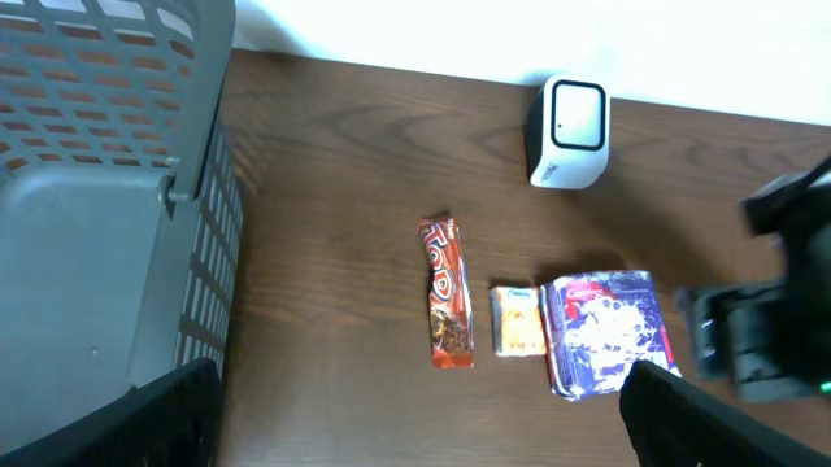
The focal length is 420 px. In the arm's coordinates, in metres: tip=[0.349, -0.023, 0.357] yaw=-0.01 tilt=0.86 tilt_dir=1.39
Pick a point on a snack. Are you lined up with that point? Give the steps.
Snack: at (451, 323)
Where the gripper would land if lowered straight down: (346, 401)
Offset right in the picture ≈ 0.105 m
Offset up in the picture ≈ 0.080 m
Picture right, in the arm's axes = (cos(yaw), sin(yaw)) = (cos(-0.01), sin(-0.01)) = (1.000, -0.010)
Picture up, in the arm's axes = (-sin(yaw), cos(yaw)) = (0.010, 1.000)
Move = offset right · picture right + offset up · picture up = 0.105 · (1.000, -0.010) + 0.080 · (0.010, 1.000) = (0.106, 0.079) m
Target = tip + move = (0.349, -0.023) + (0.106, 0.079) = (0.455, 0.056) m
Length of the move = √(0.106² + 0.079²) = 0.132 m
Lined up (within 0.02 m)? 0.132 ≥ 0.02, so no
